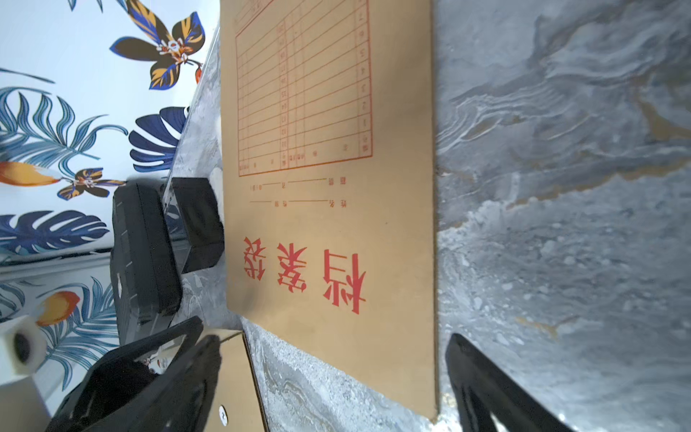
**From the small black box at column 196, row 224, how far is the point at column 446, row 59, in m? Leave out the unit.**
0.305

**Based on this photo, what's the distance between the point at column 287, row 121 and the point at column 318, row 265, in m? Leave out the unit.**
0.117

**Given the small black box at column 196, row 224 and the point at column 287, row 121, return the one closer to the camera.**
point at column 287, row 121

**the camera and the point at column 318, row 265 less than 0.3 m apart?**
yes

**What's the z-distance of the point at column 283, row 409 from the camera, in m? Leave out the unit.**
0.245

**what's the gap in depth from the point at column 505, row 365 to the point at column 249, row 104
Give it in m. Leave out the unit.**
0.139

